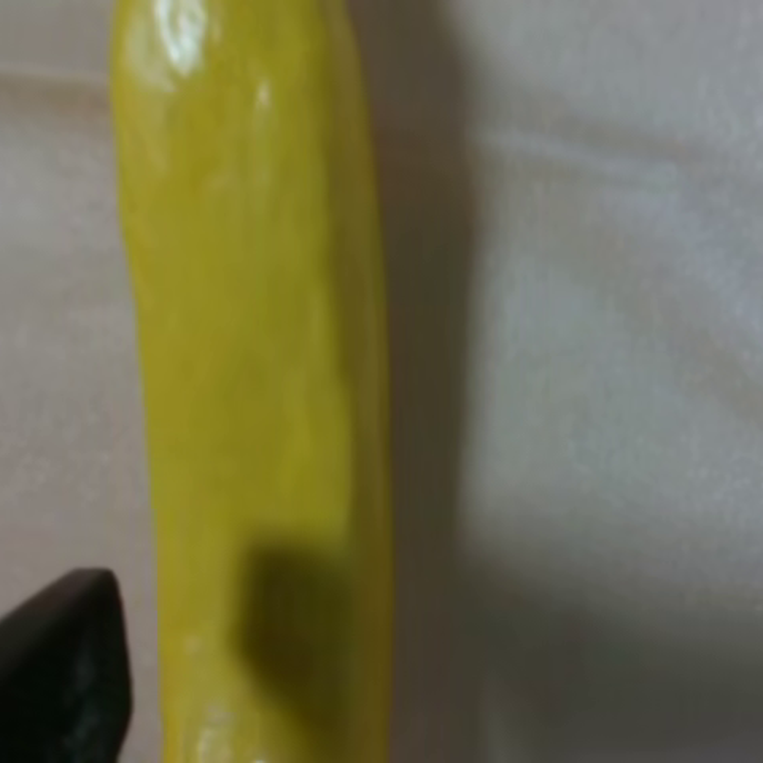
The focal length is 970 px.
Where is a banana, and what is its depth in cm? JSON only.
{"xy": [255, 399], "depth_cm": 12.6}
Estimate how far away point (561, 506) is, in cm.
17.5
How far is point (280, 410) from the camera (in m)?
0.13
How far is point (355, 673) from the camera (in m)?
0.14
